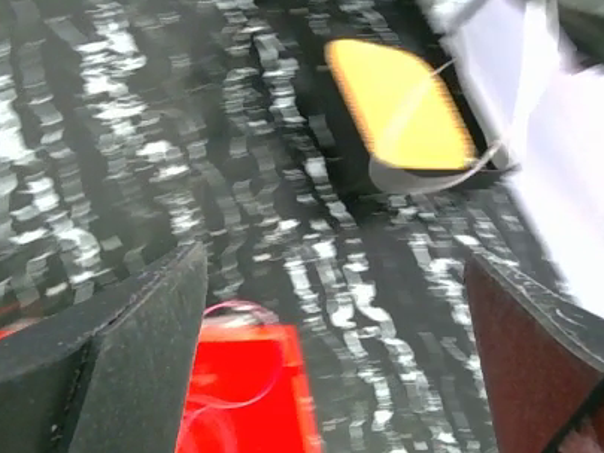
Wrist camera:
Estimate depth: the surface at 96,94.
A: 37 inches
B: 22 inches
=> B: 22 inches
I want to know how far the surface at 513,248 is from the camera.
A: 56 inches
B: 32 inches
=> B: 32 inches
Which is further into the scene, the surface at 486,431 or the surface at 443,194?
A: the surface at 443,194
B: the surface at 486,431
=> A: the surface at 443,194
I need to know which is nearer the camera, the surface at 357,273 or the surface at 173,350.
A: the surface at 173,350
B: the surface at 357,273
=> A: the surface at 173,350
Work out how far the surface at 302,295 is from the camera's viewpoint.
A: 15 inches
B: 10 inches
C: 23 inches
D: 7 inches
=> C: 23 inches
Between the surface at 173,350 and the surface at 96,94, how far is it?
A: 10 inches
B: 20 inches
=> B: 20 inches
